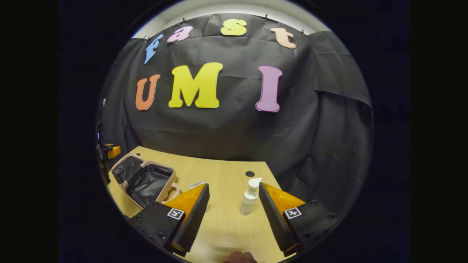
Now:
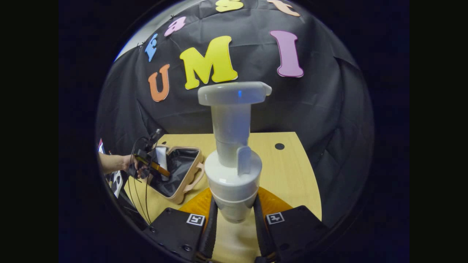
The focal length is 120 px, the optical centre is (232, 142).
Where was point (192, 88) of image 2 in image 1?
[174, 107]
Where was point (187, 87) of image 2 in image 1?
[170, 104]
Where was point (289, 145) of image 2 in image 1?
[259, 173]
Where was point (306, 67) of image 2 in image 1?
[283, 103]
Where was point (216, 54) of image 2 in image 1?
[205, 80]
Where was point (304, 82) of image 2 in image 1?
[279, 116]
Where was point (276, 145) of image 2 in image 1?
[247, 173]
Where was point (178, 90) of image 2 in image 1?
[161, 105]
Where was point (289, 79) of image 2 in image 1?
[265, 113]
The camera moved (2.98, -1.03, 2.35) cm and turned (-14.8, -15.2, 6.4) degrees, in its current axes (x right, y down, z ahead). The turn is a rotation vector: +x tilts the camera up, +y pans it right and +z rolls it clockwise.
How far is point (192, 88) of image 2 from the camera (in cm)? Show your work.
Same point in image 1: (174, 107)
Lens distortion: too large to triangulate
Depth ≈ 67.6 cm
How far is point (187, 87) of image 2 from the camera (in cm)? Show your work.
Same point in image 1: (170, 104)
Lens distortion: too large to triangulate
Depth ≈ 66.1 cm
